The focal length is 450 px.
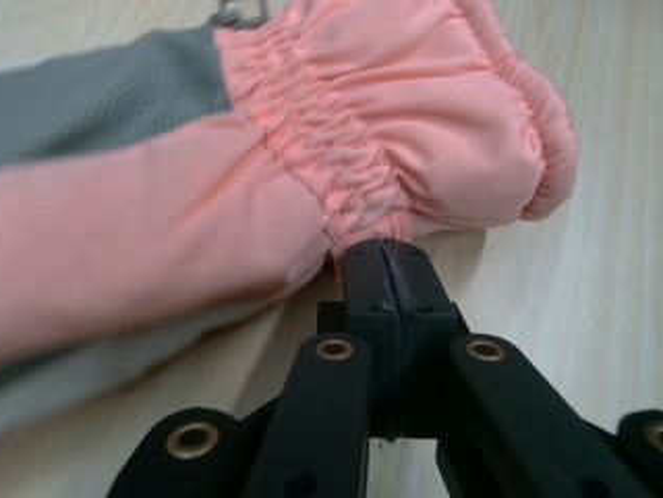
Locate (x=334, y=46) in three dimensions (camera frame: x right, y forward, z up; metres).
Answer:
(0.001, 0.118, 0.053)

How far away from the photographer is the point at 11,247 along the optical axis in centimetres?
9.1

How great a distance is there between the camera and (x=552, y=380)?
119 mm

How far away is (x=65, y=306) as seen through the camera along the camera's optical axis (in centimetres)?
9.3

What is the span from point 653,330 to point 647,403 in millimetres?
22

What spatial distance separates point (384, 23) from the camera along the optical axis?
0.116 m

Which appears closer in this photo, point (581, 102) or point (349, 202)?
point (349, 202)

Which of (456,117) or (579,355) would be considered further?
(579,355)

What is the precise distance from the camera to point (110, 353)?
95 mm

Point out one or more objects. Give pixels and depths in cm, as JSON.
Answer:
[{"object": "grey-and-pink glove", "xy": [214, 177], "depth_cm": 9.8}]

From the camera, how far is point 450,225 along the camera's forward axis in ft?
0.416

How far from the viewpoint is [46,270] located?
0.334ft

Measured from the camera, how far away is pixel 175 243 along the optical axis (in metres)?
0.100

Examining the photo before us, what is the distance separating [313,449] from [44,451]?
8.3 cm

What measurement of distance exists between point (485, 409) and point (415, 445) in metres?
0.045

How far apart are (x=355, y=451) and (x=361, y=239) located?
0.195ft

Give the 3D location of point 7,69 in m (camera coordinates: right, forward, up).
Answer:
(-0.107, 0.150, 0.059)

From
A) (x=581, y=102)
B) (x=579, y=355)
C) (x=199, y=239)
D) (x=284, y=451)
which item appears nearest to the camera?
(x=284, y=451)
